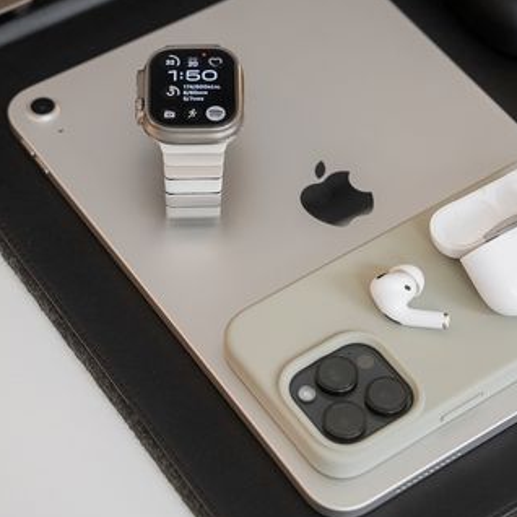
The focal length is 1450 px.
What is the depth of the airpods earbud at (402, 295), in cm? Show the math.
Edges: (397, 265), (437, 330)
Physical size: about 3.1 cm
Size in the image = sqrt((437 - 397)^2 + (330 - 265)^2) = 76 px
Distance from the camera = focal length * physical size / size in the image = 1450 * 3.1 / 76 = 59.1 cm
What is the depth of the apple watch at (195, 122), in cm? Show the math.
Edges: (189, 45), (189, 221)
Physical size: about 7.3 cm
Size in the image = 221 - 45 = 176 px
Distance from the camera = focal length * physical size / size in the image = 1450 * 7.3 / 176 = 60.1 cm
